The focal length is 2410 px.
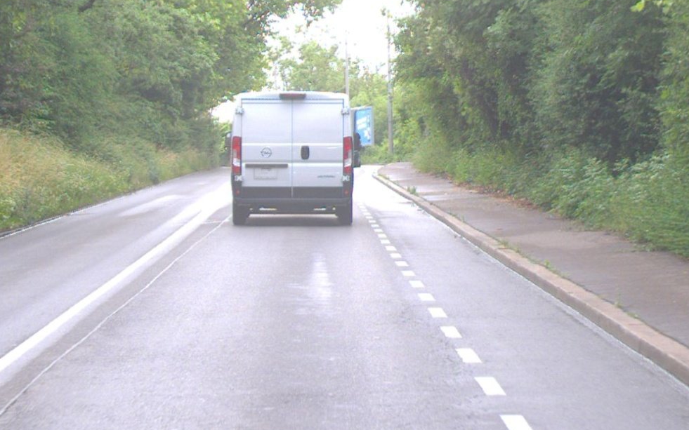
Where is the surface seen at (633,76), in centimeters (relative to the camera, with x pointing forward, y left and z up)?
(3851, -462, 220)

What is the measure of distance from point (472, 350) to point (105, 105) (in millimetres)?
58241

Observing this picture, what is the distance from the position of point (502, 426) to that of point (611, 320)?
681cm

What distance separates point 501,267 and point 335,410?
45.9 feet

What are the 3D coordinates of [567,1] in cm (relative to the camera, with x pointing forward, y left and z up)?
(4338, -402, 384)

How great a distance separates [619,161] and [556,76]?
8378 mm

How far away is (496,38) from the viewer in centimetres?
4827

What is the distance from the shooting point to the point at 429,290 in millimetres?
23232

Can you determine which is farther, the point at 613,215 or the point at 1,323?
the point at 613,215

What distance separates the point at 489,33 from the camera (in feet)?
159

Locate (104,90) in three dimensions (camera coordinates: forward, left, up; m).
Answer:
(72.55, 7.26, 3.73)

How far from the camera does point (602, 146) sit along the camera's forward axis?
40.8m

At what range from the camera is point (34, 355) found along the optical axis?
16778 millimetres

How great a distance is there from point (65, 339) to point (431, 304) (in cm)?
421

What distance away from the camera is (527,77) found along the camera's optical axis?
48329 millimetres

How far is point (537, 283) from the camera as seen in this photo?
80.1 ft

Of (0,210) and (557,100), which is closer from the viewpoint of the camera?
(0,210)

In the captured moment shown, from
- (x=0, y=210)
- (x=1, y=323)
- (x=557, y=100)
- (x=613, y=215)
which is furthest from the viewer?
(x=557, y=100)

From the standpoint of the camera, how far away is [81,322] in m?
19.6

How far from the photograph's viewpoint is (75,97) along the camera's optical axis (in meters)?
70.6

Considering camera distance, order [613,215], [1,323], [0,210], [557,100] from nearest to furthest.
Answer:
[1,323] → [613,215] → [0,210] → [557,100]

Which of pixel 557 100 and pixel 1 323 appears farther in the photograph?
pixel 557 100

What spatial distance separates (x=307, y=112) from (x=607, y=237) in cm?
970
